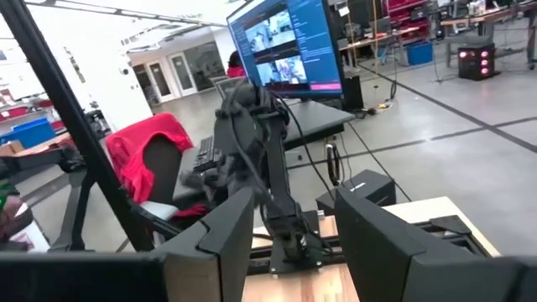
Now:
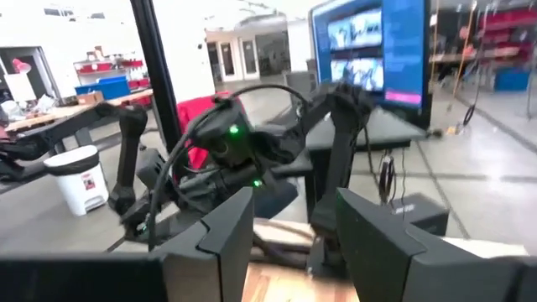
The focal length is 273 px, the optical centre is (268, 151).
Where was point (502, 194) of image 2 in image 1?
[433, 153]
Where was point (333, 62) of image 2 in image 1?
[258, 65]
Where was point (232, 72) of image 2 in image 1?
[167, 92]
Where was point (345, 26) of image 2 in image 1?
[260, 29]
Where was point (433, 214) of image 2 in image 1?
[381, 186]
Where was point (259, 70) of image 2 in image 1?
[196, 85]
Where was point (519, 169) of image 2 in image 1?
[441, 128]
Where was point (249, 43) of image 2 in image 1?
[179, 59]
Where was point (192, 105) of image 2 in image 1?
[127, 134]
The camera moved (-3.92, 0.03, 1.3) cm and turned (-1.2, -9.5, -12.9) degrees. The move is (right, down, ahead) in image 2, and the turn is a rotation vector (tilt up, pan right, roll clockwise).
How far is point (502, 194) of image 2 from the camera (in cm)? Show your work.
Same point in image 1: (433, 153)
Lens distortion: small
Corrected for the turn = (433, 153) rotated by (1.2, 9.5, 12.9) degrees = (497, 194)
Shift in x = 497 - 502 = -5 px, too small to triangulate
Depth ≈ 230.0 cm
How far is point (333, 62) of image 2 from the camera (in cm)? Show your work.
Same point in image 1: (258, 65)
Lens distortion: small
Corrected for the turn = (258, 65) rotated by (1.2, 9.5, 12.9) degrees = (324, 63)
Shift in x = 324 - 333 = -9 px, too small to triangulate
Depth ≈ 123.6 cm
